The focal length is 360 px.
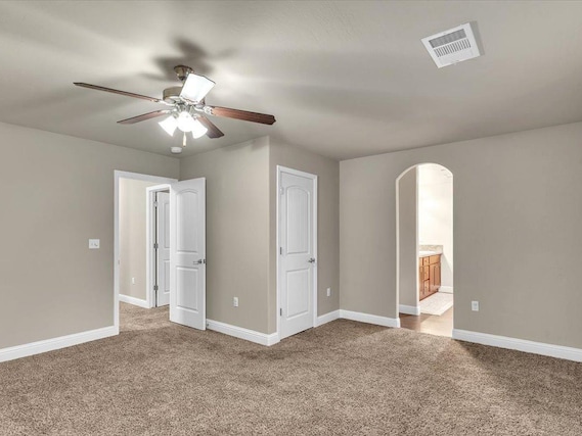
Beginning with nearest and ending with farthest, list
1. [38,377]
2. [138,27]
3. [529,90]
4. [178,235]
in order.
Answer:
[138,27] → [529,90] → [38,377] → [178,235]

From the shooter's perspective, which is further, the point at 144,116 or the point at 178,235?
the point at 178,235

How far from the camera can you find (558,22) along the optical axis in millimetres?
1845

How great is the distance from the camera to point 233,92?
2.78 m

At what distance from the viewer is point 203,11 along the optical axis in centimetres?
178

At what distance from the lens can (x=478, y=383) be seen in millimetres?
2991

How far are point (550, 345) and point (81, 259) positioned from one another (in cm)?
519

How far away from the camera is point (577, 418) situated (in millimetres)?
2436

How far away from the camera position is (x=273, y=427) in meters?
2.36

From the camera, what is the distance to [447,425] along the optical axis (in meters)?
2.36

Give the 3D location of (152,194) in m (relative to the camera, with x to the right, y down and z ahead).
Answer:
(-2.35, -0.40, 6.16)

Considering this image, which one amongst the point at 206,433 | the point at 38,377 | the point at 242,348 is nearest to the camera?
the point at 206,433

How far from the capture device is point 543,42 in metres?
2.03

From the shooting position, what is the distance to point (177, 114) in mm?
2588

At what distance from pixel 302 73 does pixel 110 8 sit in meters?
1.17

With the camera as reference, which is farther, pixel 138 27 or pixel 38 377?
pixel 38 377

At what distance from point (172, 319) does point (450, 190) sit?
243 inches

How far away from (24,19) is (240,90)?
132 centimetres

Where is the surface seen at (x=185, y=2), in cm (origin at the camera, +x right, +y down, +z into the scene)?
(-50, -103, 171)

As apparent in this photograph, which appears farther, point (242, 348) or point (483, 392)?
point (242, 348)

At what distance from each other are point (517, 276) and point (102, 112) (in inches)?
176

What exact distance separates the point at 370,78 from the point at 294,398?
2451mm

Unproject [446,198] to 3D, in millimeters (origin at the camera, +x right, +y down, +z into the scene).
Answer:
(3422, -429, 7829)
